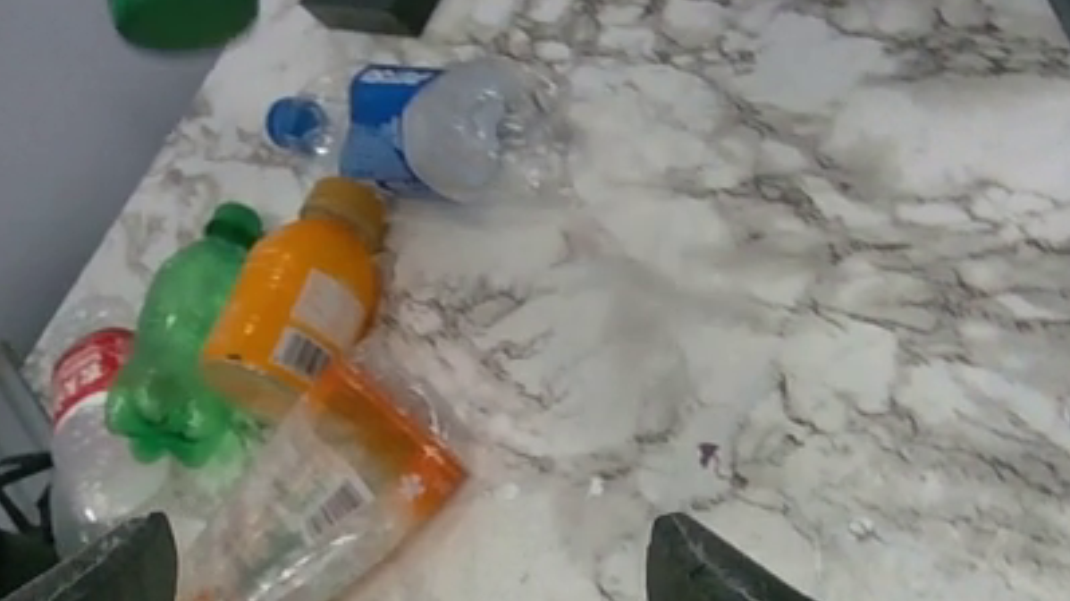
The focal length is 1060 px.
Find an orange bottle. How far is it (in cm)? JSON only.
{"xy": [307, 296], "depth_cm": 47.9}
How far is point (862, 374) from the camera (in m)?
0.346
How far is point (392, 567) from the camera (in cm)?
44.7
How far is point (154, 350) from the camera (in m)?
0.515
